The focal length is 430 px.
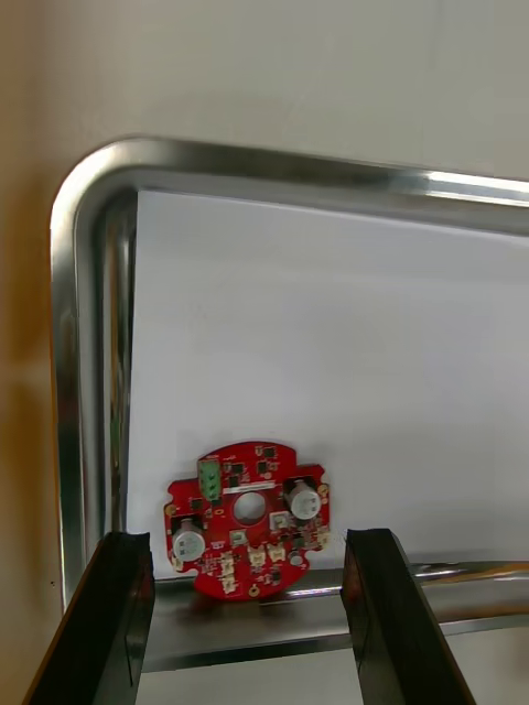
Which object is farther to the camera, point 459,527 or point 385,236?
point 459,527

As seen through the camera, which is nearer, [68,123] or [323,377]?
[68,123]

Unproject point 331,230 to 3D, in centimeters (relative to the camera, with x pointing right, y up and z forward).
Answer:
(3.8, 5.5, 21.5)

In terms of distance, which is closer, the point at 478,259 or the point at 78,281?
the point at 78,281

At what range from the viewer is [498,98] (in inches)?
8.52

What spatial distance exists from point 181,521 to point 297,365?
10.3 centimetres

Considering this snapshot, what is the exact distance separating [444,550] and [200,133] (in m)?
0.288

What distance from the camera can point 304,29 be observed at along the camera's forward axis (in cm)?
19.3

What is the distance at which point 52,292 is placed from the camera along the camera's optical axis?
0.560 feet

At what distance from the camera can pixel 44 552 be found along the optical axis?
0.753 ft

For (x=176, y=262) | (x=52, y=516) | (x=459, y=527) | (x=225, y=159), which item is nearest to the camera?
(x=225, y=159)

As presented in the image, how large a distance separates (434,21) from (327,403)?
19.4 centimetres

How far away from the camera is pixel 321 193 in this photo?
196mm

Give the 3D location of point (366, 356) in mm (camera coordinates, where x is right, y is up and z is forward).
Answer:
(61, -8, 235)

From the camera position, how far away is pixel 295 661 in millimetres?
283

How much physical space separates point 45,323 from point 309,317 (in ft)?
0.420

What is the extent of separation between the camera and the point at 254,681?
0.280m

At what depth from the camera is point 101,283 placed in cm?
18.9

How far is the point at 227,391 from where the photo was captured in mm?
225

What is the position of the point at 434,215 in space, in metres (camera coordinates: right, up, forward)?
(0.094, 0.066, 0.225)

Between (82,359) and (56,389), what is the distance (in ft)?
0.052

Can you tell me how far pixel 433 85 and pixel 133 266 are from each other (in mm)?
170

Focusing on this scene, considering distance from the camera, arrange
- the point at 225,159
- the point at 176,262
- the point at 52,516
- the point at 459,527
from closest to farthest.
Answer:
the point at 225,159 → the point at 176,262 → the point at 52,516 → the point at 459,527
